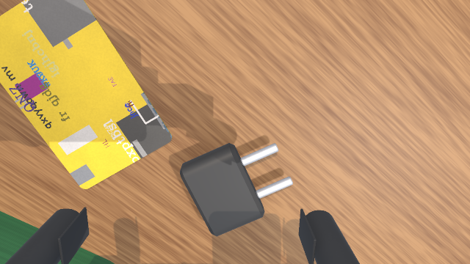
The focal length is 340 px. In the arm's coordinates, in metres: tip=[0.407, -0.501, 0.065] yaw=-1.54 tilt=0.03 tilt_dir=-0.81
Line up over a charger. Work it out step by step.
Charger: pixel (228, 187)
Spot straight below the gripper: (200, 178)
Gap right in the picture ≈ 0.013 m
Gap up in the picture ≈ -0.004 m
Picture right, in the arm's axes = (cos(yaw), sin(yaw)) = (cos(-1.54), sin(-1.54)) = (0.031, -1.000)
Picture up, in the arm's axes = (-sin(yaw), cos(yaw)) = (1.000, 0.031)
Move = gap right × picture right + gap up × picture up = 0.013 × (0.031, -1.000) + (-0.004) × (1.000, 0.031) = (-0.004, -0.013) m
New position = tip + move = (0.407, -0.501) + (-0.004, -0.013) = (0.403, -0.514) m
Distance to move = √((-0.004)² + (-0.013)²) = 0.014 m
Lined up already (within 0.02 m)? 0.014 < 0.02, so yes
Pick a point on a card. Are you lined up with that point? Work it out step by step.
Card: pixel (76, 89)
Spot straight below the gripper: (200, 178)
Gap right in the picture ≈ -0.058 m
Gap up in the picture ≈ 0.039 m
Picture right, in the arm's axes = (cos(yaw), sin(yaw)) = (cos(-1.54), sin(-1.54)) = (0.031, -1.000)
Picture up, in the arm's axes = (-sin(yaw), cos(yaw)) = (1.000, 0.031)
Move = gap right × picture right + gap up × picture up = -0.058 × (0.031, -1.000) + 0.039 × (1.000, 0.031) = (0.037, 0.059) m
New position = tip + move = (0.407, -0.501) + (0.037, 0.059) = (0.444, -0.442) m
Distance to move = √(0.037² + 0.059²) = 0.070 m
Lined up (within 0.02 m)? 0.070 ≥ 0.02, so no
